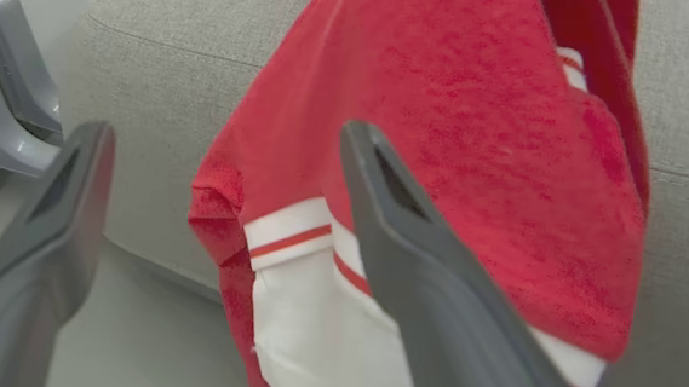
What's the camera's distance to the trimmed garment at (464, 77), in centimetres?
Approximately 13.9 centimeters
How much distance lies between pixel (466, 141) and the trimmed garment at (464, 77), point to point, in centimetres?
Approximately 1.5 centimeters
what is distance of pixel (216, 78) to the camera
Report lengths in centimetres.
Approximately 36.9 centimeters
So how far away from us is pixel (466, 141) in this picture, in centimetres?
Approximately 14.1 centimeters
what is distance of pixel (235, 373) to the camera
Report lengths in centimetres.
Approximately 58.4 centimeters
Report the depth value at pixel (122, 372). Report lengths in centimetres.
Approximately 57.9 centimeters
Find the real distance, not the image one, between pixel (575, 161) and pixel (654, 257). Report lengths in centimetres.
Approximately 21.4 centimeters
